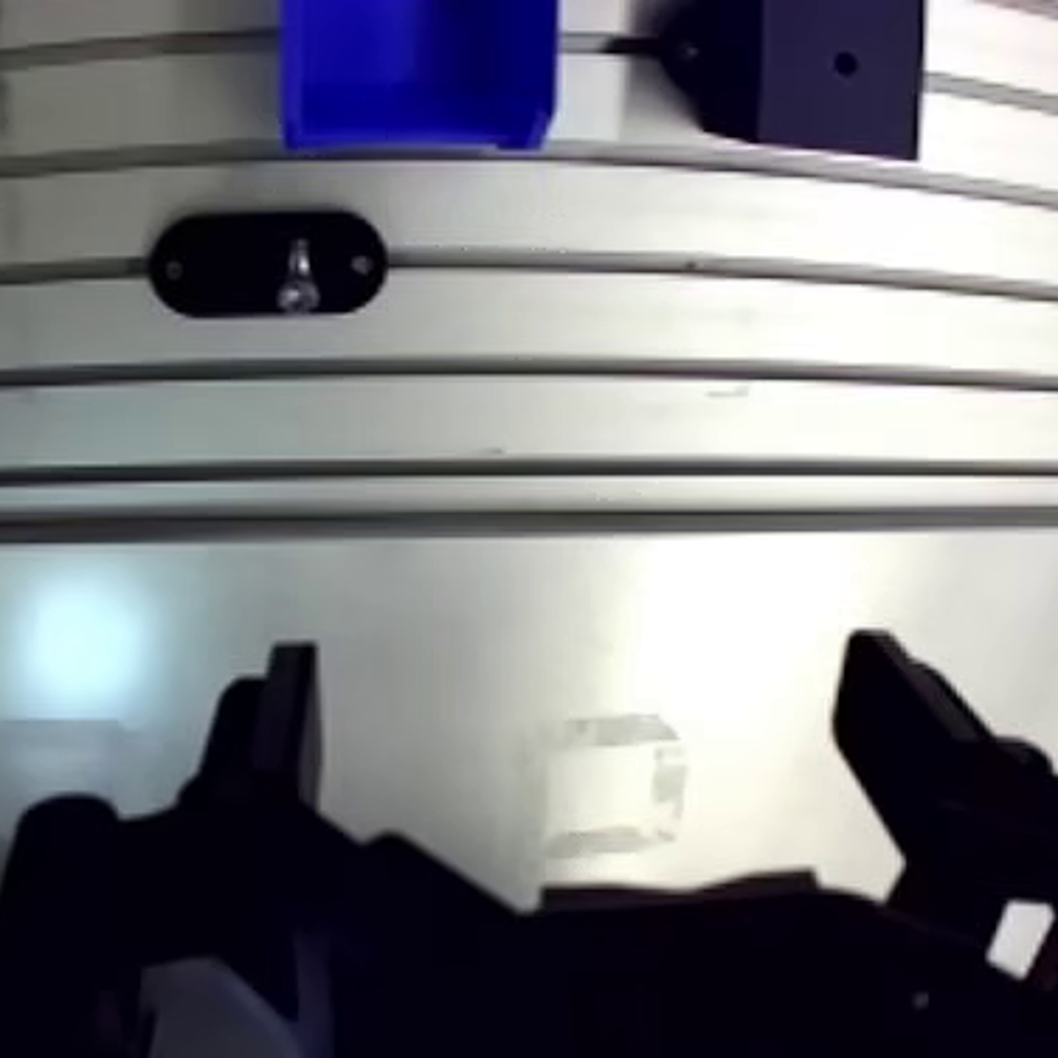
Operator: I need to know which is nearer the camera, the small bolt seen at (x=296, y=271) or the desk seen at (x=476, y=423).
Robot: small bolt
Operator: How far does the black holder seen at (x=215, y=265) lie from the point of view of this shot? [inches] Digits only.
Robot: 18.0
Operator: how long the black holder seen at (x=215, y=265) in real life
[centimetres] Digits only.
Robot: 10.5
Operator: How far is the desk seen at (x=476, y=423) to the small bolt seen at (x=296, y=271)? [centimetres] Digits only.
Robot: 11.9
